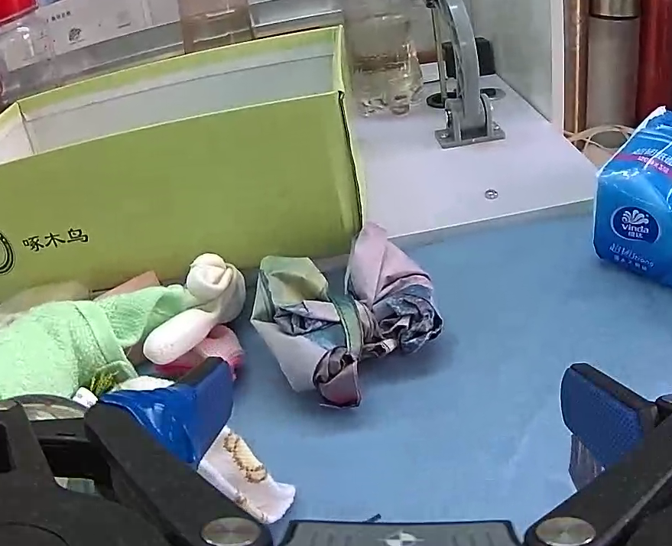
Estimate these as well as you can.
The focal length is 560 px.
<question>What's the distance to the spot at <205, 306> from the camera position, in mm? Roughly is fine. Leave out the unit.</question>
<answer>260</answer>
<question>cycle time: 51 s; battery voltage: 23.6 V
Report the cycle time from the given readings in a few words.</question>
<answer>51 s</answer>
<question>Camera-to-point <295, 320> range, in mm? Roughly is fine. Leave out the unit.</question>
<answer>241</answer>
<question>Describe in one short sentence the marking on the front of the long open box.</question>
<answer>It has dark Chinese characters beside part of a rounded dark logo.</answer>
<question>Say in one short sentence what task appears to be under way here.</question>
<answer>A gripper seems to be sorting or picking up pieces of cloth on a table.</answer>
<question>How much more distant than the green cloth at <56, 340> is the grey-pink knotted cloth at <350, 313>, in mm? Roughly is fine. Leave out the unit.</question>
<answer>39</answer>
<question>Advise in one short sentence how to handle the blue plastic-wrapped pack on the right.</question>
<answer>Grip it gently around its sides so the soft wrapping isn't crushed or torn.</answer>
